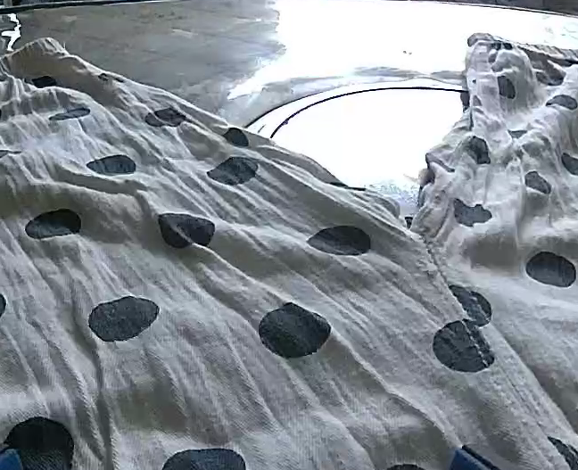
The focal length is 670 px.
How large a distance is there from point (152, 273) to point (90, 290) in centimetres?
2.2

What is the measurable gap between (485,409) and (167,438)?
8.3 centimetres

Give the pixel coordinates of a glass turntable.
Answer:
(368, 119)

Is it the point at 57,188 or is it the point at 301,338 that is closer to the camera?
the point at 301,338

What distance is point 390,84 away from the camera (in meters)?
0.39

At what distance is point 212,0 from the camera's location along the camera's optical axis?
555mm

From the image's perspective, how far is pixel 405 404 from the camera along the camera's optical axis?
0.555ft

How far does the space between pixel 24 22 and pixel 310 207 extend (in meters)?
0.38

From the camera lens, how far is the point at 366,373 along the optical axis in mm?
178

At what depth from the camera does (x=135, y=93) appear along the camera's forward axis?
1.125 ft

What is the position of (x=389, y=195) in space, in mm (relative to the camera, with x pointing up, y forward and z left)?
(17, 278, -42)

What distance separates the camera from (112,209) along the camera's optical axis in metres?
0.24

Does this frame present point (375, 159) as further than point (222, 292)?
Yes

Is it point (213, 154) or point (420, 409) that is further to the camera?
point (213, 154)

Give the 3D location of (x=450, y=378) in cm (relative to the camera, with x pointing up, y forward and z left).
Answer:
(-3.9, 17.7, -4.5)

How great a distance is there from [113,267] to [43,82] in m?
0.20

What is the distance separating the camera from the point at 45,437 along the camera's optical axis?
15.2 cm

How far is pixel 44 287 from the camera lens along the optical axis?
20.4cm
